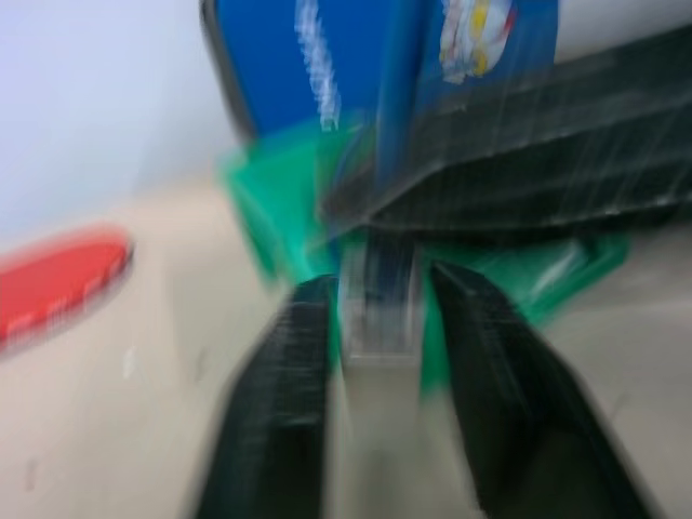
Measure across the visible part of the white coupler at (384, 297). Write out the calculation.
Actual size ≈ 1.7 cm
Opposite edges: (338, 298), (423, 297)
Size in pixels = √((423 - 338)² + (298 - 297)²) = 85 px
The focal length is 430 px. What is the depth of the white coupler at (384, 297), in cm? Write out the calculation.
Distance = focal length · actual size / size in pixels = 430 · 1.7 / 85 = 8.6 cm
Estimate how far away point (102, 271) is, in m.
0.329
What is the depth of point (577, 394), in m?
0.061
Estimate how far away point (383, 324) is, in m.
0.088
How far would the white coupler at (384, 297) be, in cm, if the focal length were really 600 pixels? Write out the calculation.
Distance = focal length · actual size / size in pixels = 600 · 1.7 / 85 = 12.0 cm
